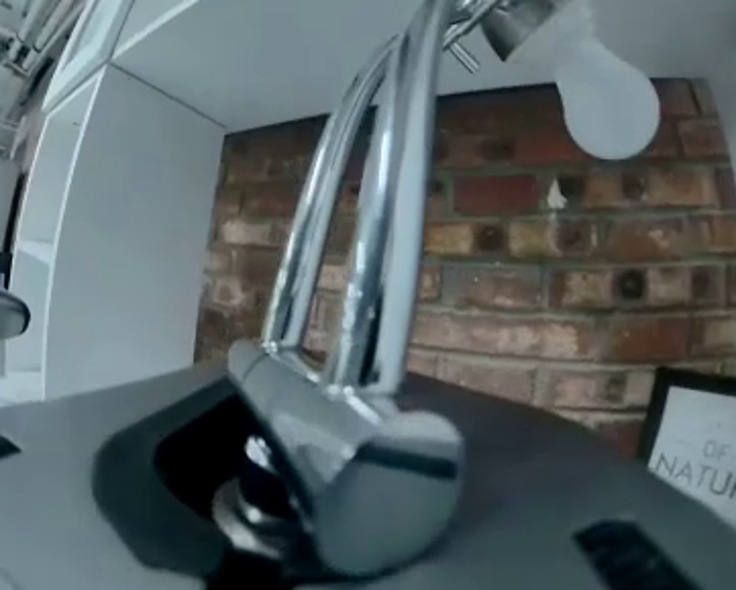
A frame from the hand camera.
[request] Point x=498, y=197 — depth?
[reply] Approximately 37.3 centimeters.
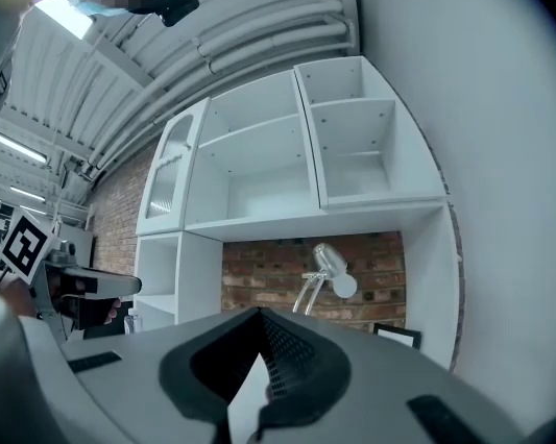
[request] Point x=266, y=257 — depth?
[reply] Approximately 65.2 centimeters.
